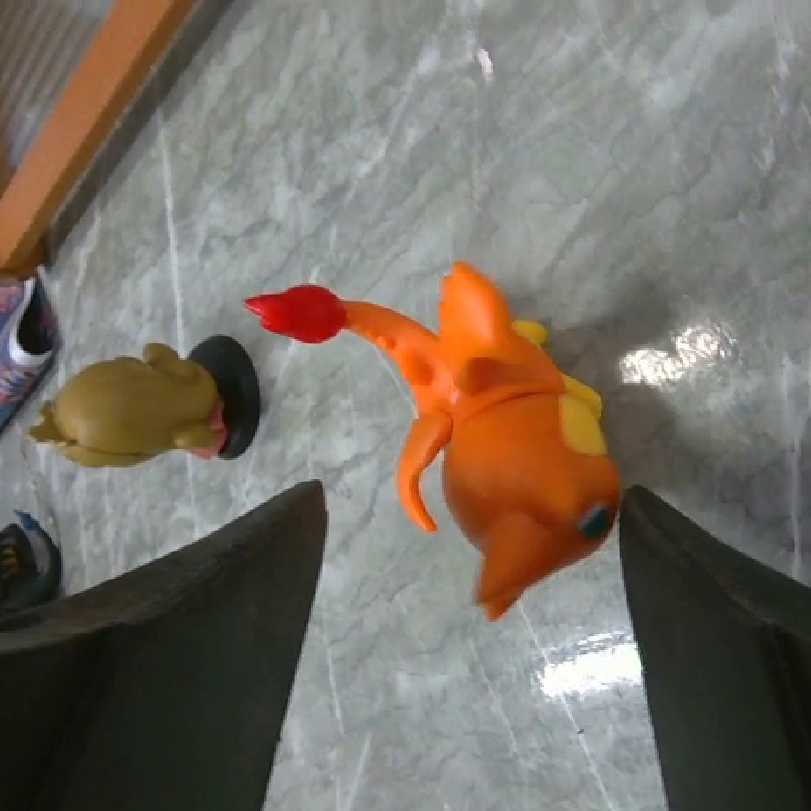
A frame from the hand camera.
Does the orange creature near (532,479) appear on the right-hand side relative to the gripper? Yes
